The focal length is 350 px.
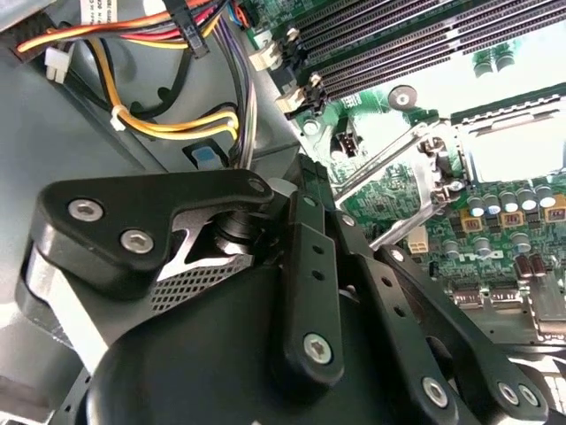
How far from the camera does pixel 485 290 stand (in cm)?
23.6

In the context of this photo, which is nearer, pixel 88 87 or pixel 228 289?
pixel 228 289

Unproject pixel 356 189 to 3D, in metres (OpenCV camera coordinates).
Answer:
(0.041, -0.011, 0.191)

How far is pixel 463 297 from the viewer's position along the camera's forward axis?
0.793 ft

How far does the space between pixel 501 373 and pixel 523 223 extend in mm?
117

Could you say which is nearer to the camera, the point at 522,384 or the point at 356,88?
the point at 522,384

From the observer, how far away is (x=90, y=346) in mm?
66

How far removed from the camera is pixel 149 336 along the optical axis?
0.059 meters

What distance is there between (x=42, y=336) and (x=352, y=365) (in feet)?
0.487

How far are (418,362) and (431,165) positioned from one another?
0.386 feet

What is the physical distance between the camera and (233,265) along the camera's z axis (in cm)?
11.2

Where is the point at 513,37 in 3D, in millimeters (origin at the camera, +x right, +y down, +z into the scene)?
(79, -59, 118)

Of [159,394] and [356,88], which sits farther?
[356,88]

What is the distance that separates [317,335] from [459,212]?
0.505 feet

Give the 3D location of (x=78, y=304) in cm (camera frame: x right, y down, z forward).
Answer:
(-4.0, 1.8, 6.8)

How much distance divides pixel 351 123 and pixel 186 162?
0.371 ft

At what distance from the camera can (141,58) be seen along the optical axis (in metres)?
0.176

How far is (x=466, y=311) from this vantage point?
0.796 ft

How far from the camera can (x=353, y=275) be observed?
4.17 inches

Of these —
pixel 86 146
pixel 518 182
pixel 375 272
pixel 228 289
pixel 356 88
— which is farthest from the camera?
pixel 86 146

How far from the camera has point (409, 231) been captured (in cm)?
20.3

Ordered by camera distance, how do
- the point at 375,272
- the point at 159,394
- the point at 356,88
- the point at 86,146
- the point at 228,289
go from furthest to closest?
the point at 86,146
the point at 356,88
the point at 375,272
the point at 228,289
the point at 159,394

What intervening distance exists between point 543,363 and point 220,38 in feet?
0.751
